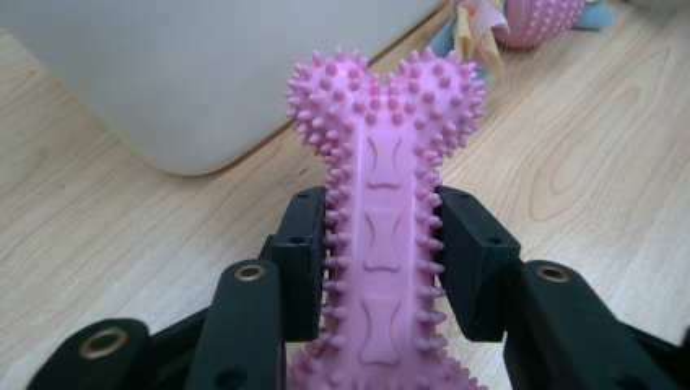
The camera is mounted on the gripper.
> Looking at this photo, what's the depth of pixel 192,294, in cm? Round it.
16 centimeters, roughly.
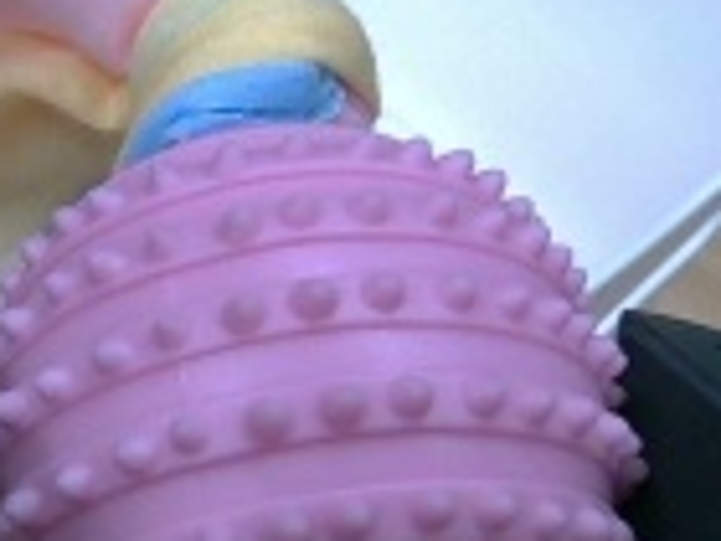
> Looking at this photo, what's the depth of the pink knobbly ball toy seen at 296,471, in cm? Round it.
7 centimeters, roughly.
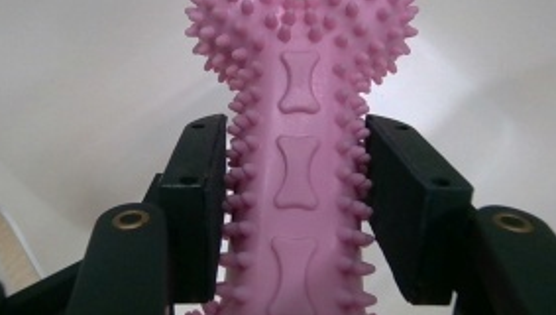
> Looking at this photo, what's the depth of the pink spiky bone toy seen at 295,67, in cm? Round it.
8 centimeters, roughly.
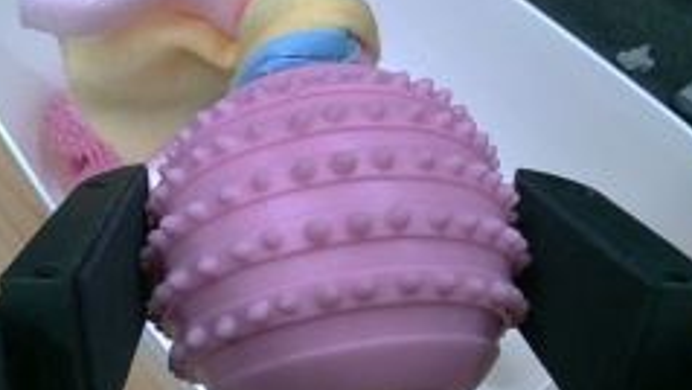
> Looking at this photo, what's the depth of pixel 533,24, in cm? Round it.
25 centimeters, roughly.
